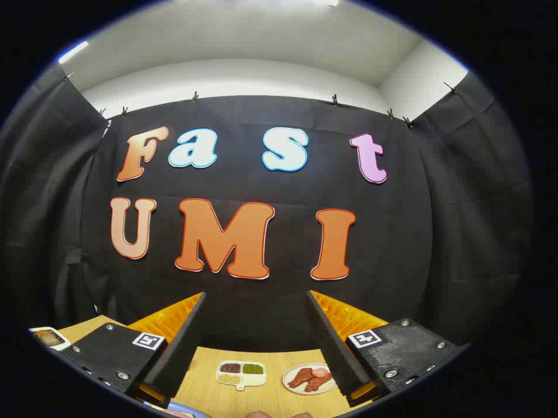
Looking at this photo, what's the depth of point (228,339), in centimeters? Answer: 57.1 centimeters
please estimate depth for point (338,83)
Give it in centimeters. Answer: 117.4 centimeters
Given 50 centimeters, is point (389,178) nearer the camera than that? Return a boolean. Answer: False
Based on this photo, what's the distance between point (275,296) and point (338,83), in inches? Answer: 67.7 inches
